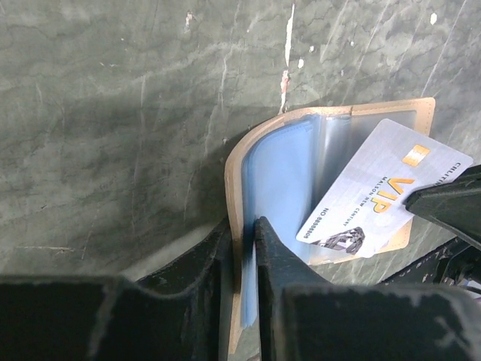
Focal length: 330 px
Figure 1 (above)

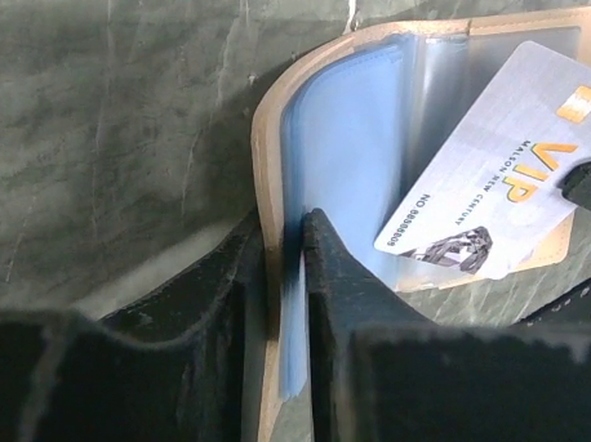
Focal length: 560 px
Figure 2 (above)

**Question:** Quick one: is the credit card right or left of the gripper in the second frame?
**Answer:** Right

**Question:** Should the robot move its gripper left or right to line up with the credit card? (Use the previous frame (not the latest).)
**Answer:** Right

